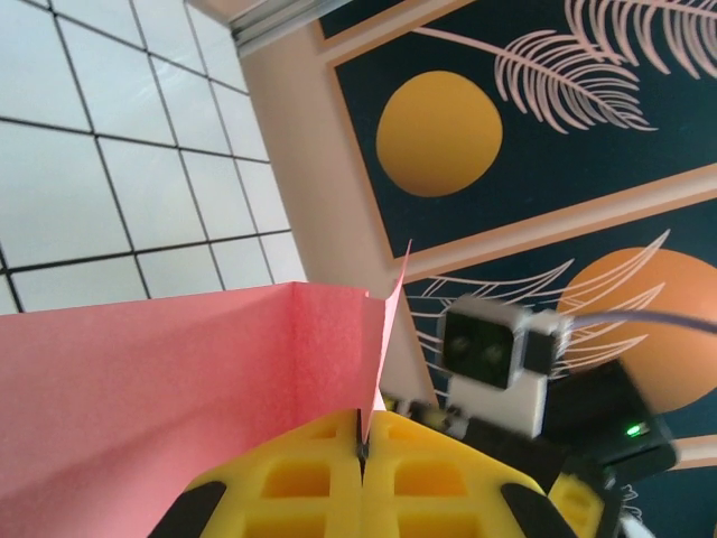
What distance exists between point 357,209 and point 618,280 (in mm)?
385

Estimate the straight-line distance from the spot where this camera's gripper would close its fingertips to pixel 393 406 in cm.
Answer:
16.6

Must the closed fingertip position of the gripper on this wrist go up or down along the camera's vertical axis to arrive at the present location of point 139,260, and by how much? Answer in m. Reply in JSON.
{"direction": "up", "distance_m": 0.043}

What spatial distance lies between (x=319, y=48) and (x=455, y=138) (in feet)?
0.829

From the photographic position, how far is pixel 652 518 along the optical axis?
2.090ft

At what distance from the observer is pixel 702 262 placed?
0.570 metres

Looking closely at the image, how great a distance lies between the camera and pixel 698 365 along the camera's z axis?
0.593 meters

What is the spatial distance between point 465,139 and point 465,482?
628mm

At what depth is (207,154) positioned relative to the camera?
1.625 feet

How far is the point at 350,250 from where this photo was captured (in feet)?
2.311

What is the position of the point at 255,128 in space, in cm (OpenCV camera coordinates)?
(-14.1, -20.1, 62.0)

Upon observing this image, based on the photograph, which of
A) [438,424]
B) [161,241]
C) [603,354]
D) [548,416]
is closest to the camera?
[438,424]

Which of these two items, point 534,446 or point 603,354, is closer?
point 534,446

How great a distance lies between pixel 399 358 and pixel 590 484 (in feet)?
1.700

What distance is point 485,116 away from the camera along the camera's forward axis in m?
0.625

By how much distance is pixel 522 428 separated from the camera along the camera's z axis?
0.758ft

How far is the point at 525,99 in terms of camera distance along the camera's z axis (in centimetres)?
60.6

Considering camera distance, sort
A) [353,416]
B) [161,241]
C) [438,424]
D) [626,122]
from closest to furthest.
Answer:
[353,416]
[438,424]
[161,241]
[626,122]

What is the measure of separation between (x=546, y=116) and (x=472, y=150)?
10.6 cm

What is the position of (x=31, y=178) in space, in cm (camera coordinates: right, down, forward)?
(-21.9, -6.3, 29.6)

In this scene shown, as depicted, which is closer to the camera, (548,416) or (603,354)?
(548,416)

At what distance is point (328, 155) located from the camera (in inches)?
27.38

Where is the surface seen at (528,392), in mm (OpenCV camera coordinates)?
(89, 63, 228)

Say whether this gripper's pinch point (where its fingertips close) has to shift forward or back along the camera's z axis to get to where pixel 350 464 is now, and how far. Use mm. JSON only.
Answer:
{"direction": "back", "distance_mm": 25}

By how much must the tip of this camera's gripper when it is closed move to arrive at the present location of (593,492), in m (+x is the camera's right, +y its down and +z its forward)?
(0.100, 0.060, 0.094)

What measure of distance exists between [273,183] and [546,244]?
0.394 metres

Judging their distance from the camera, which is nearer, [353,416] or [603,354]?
[353,416]
